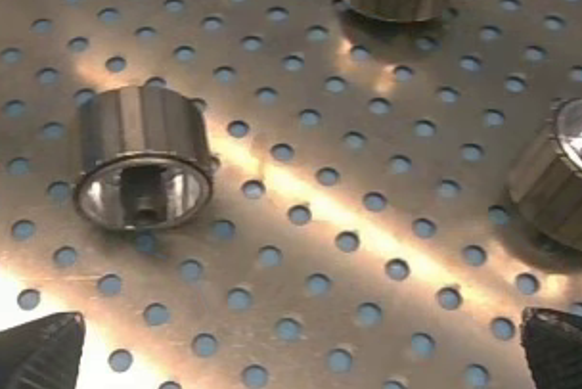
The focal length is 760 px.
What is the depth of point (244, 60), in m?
0.242
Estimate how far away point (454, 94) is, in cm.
23.9
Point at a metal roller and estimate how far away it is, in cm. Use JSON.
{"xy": [144, 156], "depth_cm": 18.3}
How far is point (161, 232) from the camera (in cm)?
21.2
